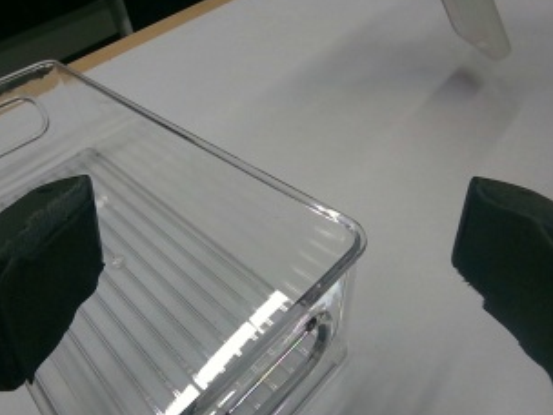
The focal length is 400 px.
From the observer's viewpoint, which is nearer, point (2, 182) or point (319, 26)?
point (2, 182)

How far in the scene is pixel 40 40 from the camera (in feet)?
5.058

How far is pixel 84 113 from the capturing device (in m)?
0.289

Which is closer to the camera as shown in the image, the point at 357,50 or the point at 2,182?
the point at 2,182

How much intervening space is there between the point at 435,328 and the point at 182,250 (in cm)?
13.6

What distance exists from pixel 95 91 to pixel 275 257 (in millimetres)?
154

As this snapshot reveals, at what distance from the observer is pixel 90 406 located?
164mm

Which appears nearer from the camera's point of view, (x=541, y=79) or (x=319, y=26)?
(x=541, y=79)

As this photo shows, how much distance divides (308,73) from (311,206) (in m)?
0.261

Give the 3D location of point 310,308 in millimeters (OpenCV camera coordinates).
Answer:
(10, 29, 115)

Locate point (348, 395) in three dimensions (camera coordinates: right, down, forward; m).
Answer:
(0.029, 0.077, 0.163)

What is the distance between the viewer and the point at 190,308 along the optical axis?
0.646ft

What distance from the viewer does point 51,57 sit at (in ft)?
5.276

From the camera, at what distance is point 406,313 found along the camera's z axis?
18.8 centimetres

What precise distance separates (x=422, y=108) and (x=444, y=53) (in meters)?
0.098

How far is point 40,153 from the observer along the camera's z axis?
296 millimetres

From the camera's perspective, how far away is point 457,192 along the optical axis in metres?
0.242

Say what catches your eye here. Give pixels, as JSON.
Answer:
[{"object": "clear tray", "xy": [166, 264]}]
